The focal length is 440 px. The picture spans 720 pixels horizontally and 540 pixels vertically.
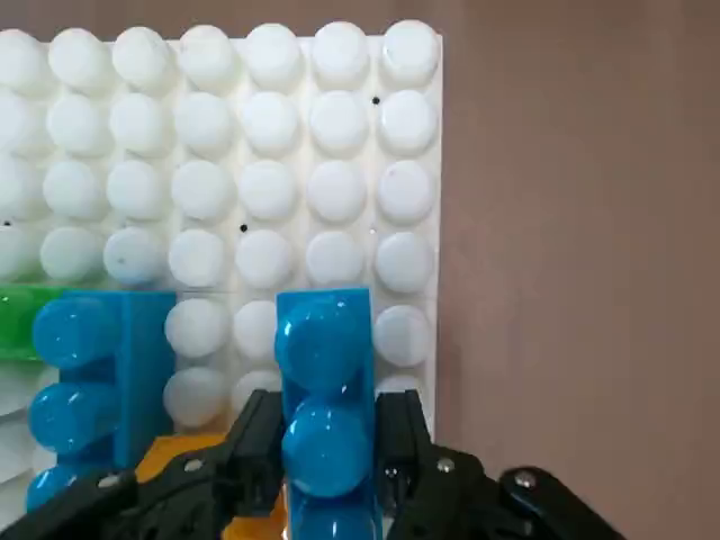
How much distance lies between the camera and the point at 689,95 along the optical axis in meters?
0.22

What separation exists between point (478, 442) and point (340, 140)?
16.4 cm

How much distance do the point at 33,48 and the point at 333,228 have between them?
168 mm

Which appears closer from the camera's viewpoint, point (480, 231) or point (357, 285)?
point (357, 285)

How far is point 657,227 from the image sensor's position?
0.22m

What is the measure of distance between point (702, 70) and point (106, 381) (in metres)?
0.31

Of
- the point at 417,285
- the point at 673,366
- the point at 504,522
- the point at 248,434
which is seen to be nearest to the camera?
the point at 504,522

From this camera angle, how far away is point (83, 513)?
82 mm

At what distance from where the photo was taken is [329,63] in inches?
7.67

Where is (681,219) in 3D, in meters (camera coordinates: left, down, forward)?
(-0.160, -0.028, 0.217)

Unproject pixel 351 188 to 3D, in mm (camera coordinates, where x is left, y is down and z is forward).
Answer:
(5, -38, 193)

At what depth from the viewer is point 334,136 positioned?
0.20 metres

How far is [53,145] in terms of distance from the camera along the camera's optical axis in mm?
214

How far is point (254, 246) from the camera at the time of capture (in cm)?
19.5

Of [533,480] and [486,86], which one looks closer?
[533,480]

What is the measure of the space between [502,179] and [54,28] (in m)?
0.26

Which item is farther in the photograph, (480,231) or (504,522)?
(480,231)

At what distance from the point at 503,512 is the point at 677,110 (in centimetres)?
22.6

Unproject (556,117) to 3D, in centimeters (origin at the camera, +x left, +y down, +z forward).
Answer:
(-9.9, -8.1, 22.3)

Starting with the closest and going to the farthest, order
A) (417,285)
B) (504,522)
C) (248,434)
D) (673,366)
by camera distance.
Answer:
1. (504,522)
2. (248,434)
3. (417,285)
4. (673,366)

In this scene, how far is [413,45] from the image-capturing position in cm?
19.1

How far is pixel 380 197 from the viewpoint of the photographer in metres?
0.19

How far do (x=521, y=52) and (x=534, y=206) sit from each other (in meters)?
0.08
